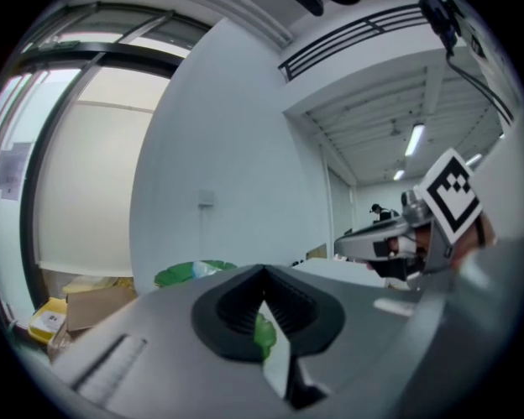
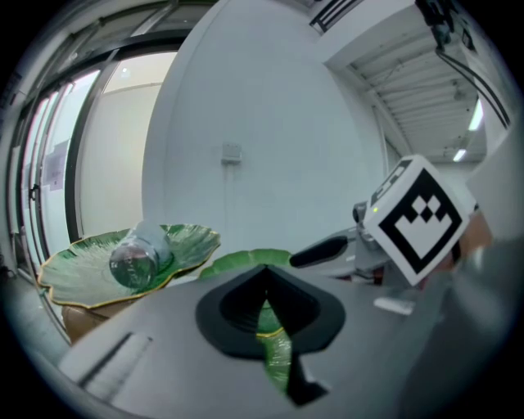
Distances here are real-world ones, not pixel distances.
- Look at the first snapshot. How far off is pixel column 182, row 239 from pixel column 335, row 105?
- Approximately 2.31 metres
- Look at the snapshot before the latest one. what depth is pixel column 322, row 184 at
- Approximately 1.92 metres
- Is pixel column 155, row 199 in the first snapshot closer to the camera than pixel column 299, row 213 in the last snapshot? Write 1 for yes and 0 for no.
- 1
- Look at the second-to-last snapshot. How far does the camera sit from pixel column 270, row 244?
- Approximately 0.97 metres
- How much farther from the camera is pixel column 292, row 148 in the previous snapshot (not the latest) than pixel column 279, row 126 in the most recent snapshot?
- 0.74 metres
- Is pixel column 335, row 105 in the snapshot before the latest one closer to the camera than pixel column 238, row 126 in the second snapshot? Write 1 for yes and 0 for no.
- 0
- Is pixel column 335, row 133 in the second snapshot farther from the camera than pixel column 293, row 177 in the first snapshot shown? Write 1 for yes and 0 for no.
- 0
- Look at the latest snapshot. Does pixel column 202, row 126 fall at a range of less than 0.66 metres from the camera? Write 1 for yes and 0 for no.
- 1
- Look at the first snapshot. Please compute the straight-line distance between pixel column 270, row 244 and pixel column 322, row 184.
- Approximately 1.49 metres
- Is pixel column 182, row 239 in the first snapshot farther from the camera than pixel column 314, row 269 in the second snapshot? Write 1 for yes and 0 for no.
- 1
